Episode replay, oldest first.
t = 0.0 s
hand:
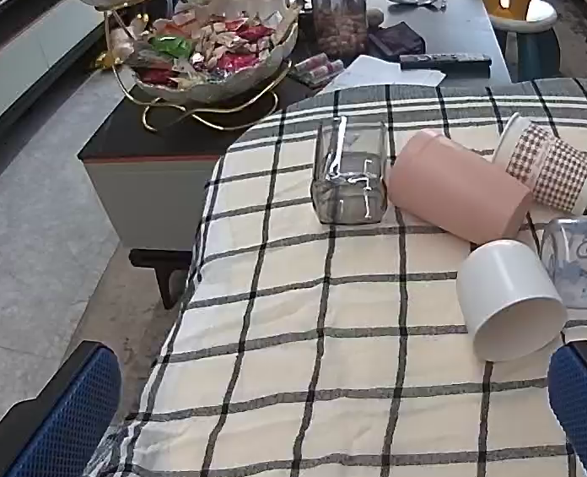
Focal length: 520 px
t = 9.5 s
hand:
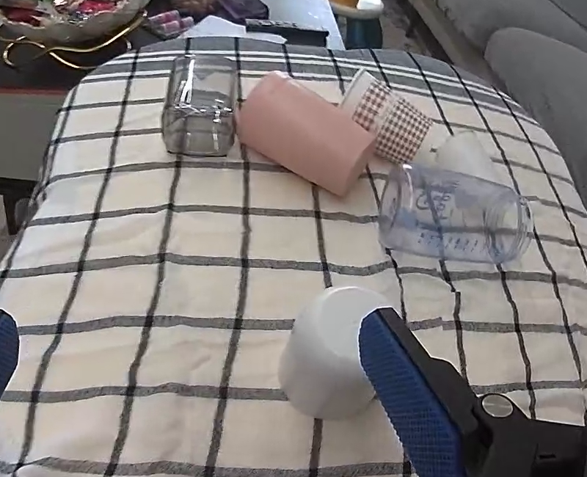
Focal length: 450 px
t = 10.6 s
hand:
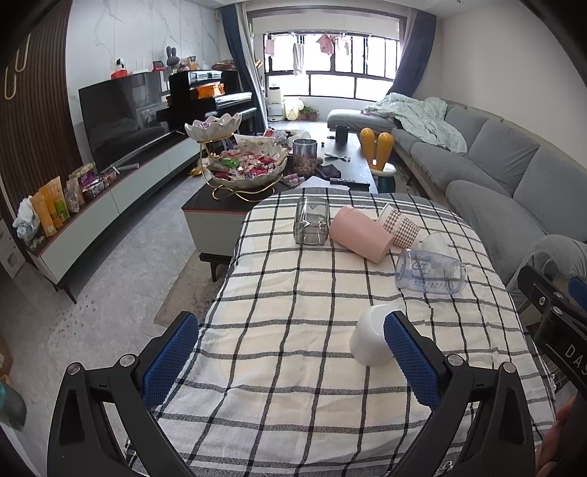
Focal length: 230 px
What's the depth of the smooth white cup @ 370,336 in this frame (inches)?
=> 9.1 in
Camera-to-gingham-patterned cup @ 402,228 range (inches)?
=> 15.5 in
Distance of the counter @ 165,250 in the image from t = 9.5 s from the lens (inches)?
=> 12.9 in
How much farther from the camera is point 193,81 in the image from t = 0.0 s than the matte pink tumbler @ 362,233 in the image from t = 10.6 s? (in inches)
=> 13.1 in
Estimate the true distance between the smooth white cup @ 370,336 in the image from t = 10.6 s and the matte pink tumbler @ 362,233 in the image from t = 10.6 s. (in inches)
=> 7.8 in
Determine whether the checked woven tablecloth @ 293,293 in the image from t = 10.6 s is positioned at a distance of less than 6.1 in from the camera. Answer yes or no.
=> no
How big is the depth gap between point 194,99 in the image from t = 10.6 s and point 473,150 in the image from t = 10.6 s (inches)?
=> 20.8 in
